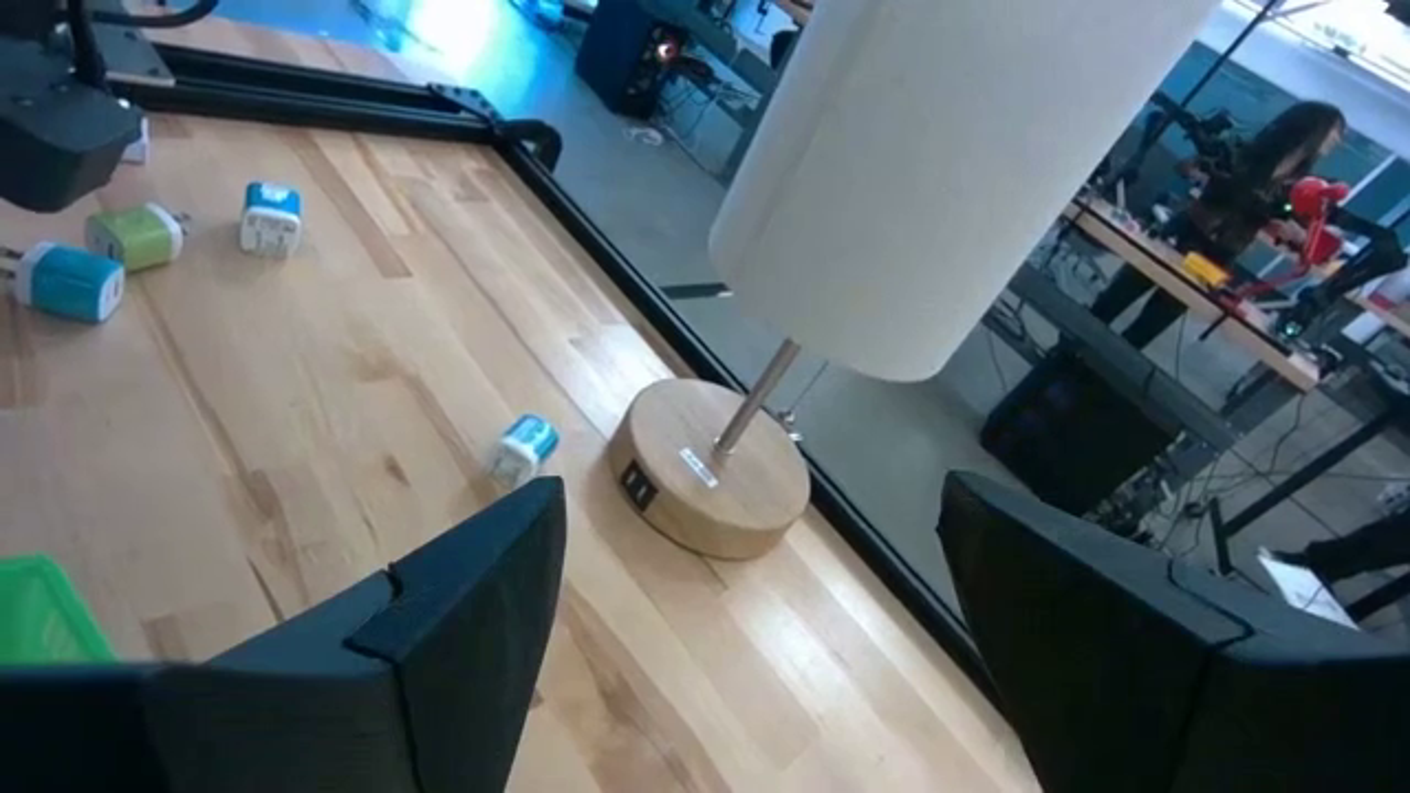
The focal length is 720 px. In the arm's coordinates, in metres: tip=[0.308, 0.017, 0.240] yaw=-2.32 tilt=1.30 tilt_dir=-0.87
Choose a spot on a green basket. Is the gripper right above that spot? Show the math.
Green basket: pixel (51, 635)
Where the gripper would land: below the image
Gap right in the image ≈ -0.158 m
Gap up in the image ≈ 0.064 m
Image right, in the arm's axes = (cos(yaw), sin(yaw)) = (cos(-2.32), sin(-2.32)) = (-0.681, -0.732)
Image up, in the arm's axes = (-sin(yaw), cos(yaw)) = (0.732, -0.681)
Move = gap right · image right + gap up · image up = -0.158 · (-0.681, -0.732) + 0.064 · (0.732, -0.681) = (0.154, 0.072) m
Target = tip + move = (0.308, 0.017) + (0.154, 0.072) = (0.462, 0.089) m
Length of the move = √(0.154² + 0.072²) = 0.170 m
Lined up (within 0.02 m)? 0.170 ≥ 0.02, so no
